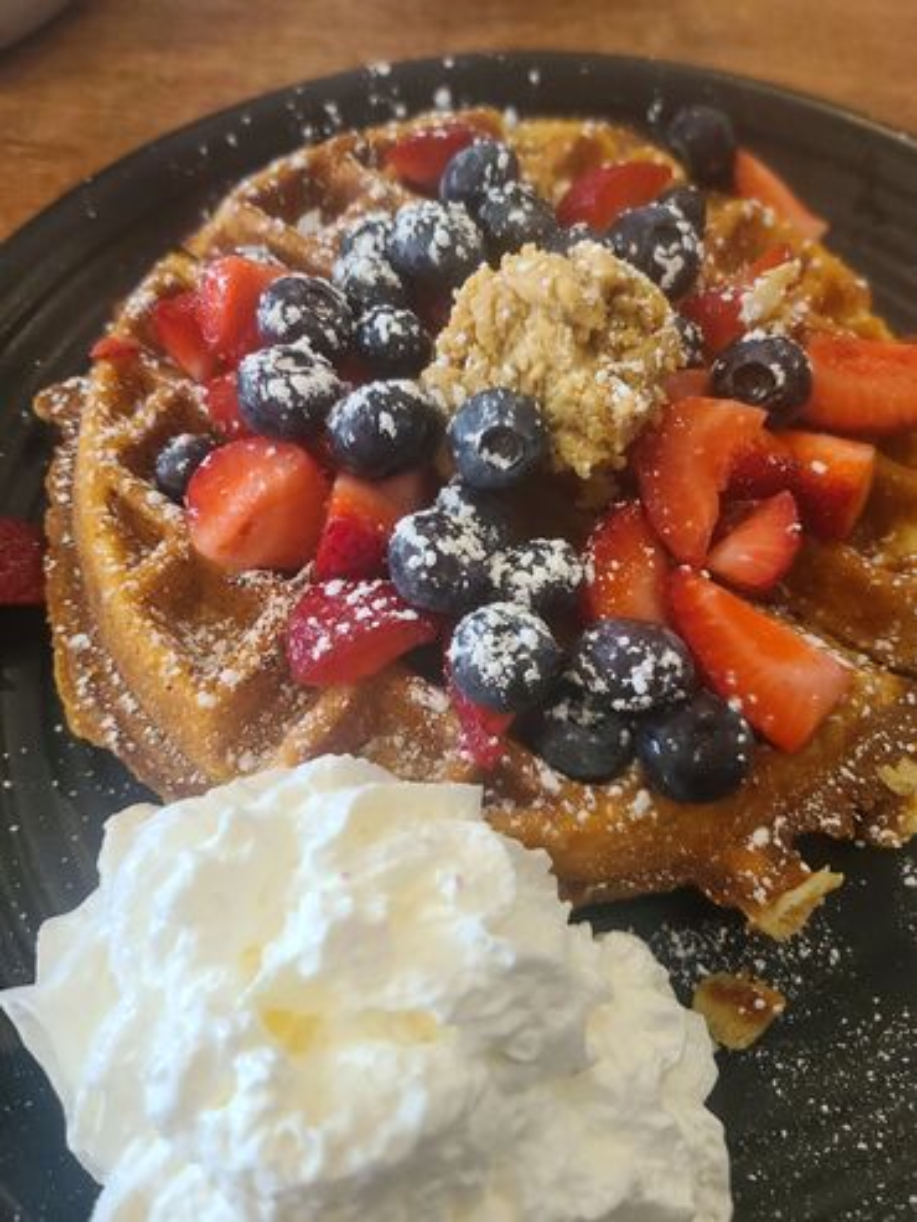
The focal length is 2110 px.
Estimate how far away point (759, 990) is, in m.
0.284
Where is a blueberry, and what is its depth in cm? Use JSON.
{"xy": [633, 665], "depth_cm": 26.6}
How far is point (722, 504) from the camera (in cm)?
29.3
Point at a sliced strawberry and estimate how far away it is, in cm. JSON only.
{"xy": [757, 660], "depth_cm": 27.7}
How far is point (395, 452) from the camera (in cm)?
27.8
